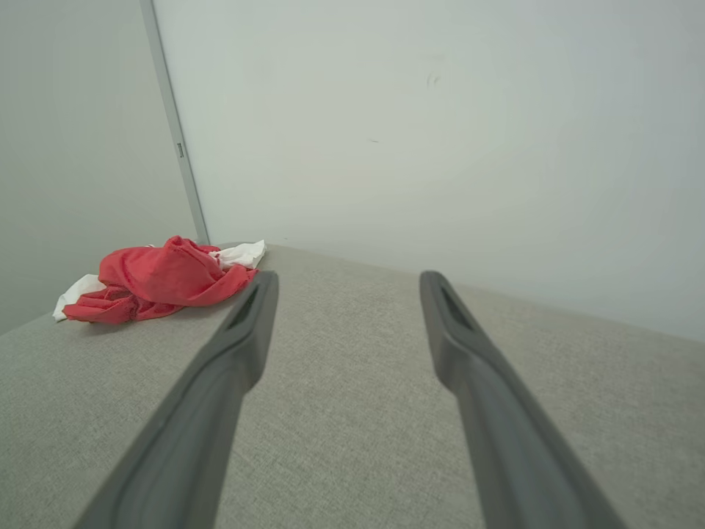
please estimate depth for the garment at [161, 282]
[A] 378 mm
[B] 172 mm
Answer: A
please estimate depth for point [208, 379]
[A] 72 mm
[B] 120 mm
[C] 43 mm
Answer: A
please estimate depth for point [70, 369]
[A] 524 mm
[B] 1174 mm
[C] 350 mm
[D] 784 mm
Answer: C
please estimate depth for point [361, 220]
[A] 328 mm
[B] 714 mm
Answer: B
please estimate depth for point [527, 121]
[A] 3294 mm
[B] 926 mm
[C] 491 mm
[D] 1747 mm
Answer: C
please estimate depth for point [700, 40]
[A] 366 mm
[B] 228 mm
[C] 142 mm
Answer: A
